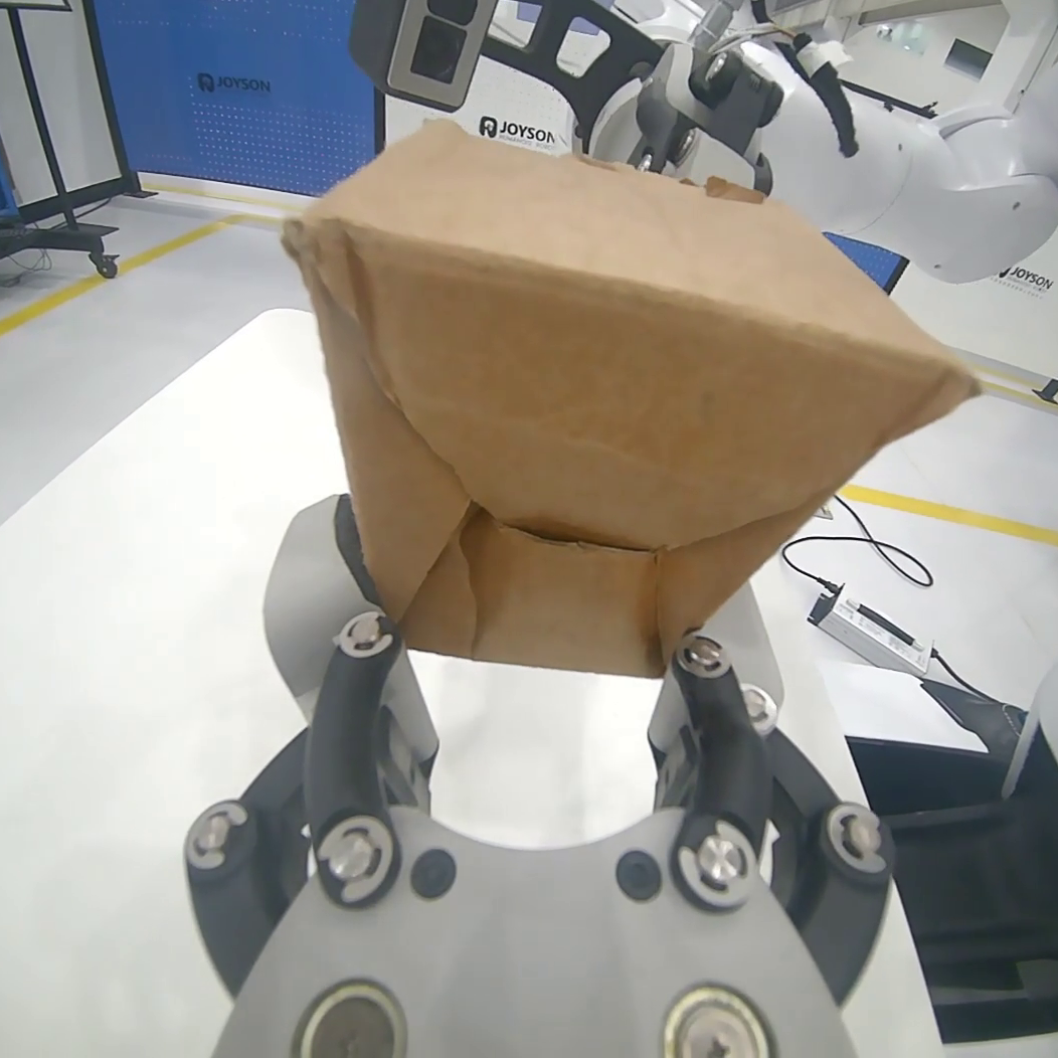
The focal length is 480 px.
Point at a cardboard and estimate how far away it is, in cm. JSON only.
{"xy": [598, 384], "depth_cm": 5.5}
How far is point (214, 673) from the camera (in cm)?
26.7
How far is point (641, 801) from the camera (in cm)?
26.7
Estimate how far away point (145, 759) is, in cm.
22.9
